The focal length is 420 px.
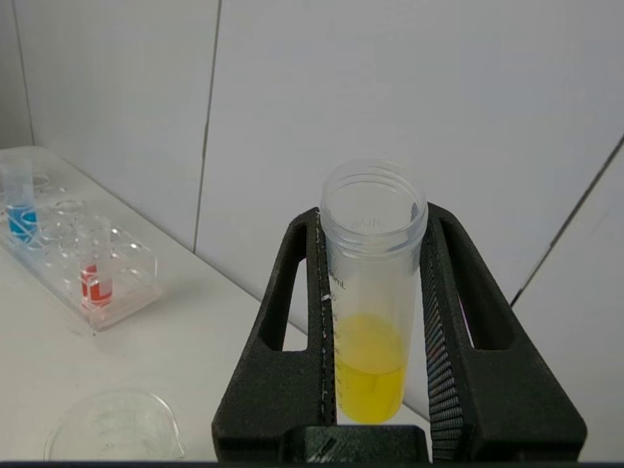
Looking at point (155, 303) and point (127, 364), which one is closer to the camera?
point (127, 364)

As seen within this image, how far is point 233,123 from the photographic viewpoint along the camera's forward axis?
503mm

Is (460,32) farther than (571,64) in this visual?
Yes

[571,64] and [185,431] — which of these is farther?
[185,431]

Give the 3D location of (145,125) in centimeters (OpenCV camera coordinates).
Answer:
(-22.7, -14.8, 59.5)

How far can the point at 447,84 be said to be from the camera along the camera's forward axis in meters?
0.349

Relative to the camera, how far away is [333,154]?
43.8cm

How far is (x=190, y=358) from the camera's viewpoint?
481mm

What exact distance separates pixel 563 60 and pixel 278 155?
28.9 cm

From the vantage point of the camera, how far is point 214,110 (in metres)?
0.511

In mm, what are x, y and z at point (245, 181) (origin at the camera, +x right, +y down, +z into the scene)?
(-81, -65, 525)

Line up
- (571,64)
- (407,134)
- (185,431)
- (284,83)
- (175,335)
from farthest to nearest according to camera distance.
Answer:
(175,335) > (284,83) > (185,431) > (407,134) > (571,64)

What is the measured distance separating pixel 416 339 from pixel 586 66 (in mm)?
306

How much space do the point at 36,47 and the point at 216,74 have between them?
1.266 ft

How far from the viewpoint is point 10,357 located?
437 millimetres

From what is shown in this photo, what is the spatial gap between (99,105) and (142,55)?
0.451ft

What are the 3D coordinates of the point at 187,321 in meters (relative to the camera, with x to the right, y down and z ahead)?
(-0.151, 0.107, 0.525)

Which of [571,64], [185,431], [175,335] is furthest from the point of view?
[175,335]

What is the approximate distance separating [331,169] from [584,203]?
0.235 meters

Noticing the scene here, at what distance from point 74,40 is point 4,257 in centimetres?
31.4

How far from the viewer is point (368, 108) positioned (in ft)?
1.307

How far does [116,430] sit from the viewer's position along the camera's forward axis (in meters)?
0.310

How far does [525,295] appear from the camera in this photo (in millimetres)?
374
